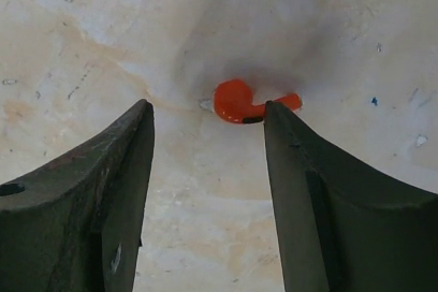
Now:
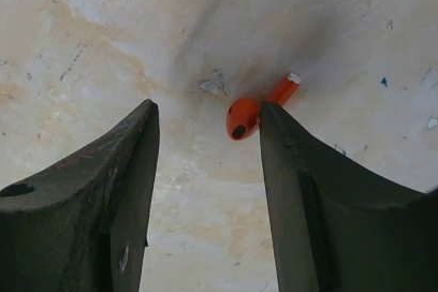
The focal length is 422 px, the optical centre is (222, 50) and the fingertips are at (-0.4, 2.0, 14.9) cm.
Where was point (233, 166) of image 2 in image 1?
[232, 183]
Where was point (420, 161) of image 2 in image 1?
[410, 178]
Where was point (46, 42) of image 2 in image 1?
[56, 62]
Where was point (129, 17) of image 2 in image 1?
[135, 39]
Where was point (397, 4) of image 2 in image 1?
[385, 29]
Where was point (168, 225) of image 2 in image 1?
[167, 242]
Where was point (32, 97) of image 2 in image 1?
[40, 114]
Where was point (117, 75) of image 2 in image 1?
[122, 94]
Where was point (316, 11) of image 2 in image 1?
[309, 34]
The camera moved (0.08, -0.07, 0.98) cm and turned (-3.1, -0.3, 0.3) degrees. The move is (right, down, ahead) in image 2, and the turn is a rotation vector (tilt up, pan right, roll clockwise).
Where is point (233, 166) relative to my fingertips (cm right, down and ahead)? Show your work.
Match in image 1: (232, 183)
Lens distortion: small
With the camera's turn undone = (232, 183) rotated by (3.1, 0.3, -0.3) degrees = (235, 158)
Disparity in y = 158 − 166 = -8 px, too small to triangulate
Estimated depth ≈ 17.7 cm
Right of the camera = (x − centre x) × depth / focal length = (233 − 222) × 17.7 / 422 = 0.5 cm
Down from the camera = (y − centre y) × depth / focal length = (166 − 50) × 17.7 / 422 = 4.9 cm
From the fingertips = (right, down, depth) − fingertips = (0.5, 4.9, 17.7) − (-0.4, 2.0, 14.9) = (0.9, 2.9, 2.8) cm
If I closed now, would that point be between the fingertips? no
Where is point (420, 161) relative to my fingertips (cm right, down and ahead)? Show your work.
Match in image 1: (410, 178)
Lens distortion: small, but the shift is too small to rely on once the turn is undone
Estimated depth ≈ 16.4 cm
Right of the camera = (x − centre x) × depth / focal length = (420 − 222) × 16.4 / 422 = 7.7 cm
Down from the camera = (y − centre y) × depth / focal length = (161 − 50) × 16.4 / 422 = 4.3 cm
From the fingertips = (right, down, depth) − fingertips = (7.7, 4.3, 16.4) − (-0.4, 2.0, 14.9) = (8.1, 2.3, 1.5) cm
If I closed now, would that point be between the fingertips? no
